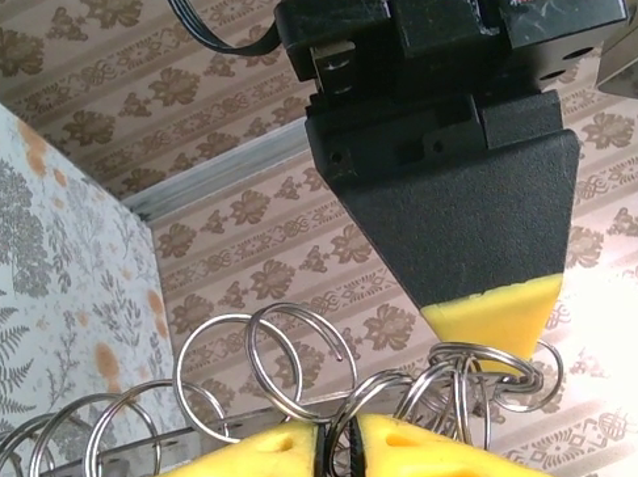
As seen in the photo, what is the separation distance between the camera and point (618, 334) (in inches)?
23.85

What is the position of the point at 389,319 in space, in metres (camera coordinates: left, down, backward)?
(-0.097, 0.111, -0.703)

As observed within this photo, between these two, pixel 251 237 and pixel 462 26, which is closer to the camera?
pixel 462 26

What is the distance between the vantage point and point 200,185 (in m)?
0.879

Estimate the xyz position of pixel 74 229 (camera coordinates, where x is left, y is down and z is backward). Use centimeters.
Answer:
(29.0, -1.0, -61.3)

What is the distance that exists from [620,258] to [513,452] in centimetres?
28.2

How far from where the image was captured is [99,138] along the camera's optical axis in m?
0.763

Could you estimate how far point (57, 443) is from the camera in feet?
1.435

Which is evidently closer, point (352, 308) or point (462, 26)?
point (462, 26)

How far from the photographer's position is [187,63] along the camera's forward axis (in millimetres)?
709

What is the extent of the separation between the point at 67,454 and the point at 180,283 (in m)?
0.398

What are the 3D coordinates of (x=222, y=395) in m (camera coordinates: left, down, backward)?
(0.135, 0.220, -0.720)

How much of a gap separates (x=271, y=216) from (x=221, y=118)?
17.2 centimetres

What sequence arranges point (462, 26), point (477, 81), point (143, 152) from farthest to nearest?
point (143, 152), point (477, 81), point (462, 26)

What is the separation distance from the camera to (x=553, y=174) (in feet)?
0.391

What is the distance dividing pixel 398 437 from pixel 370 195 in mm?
61

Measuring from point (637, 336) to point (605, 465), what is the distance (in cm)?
15.7

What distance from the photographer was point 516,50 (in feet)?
0.326

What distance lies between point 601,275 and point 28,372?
64.7 centimetres

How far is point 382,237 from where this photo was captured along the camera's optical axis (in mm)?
125

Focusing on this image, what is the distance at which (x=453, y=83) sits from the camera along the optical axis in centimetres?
11.7

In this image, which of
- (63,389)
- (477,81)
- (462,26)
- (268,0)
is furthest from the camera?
(268,0)

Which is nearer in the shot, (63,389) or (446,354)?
(446,354)
